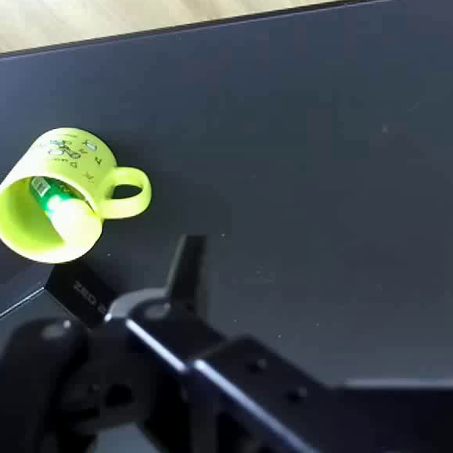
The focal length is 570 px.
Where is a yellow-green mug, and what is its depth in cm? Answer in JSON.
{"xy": [70, 157], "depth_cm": 47.7}
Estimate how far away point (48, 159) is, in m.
0.465
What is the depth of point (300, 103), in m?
0.529
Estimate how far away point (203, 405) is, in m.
0.093
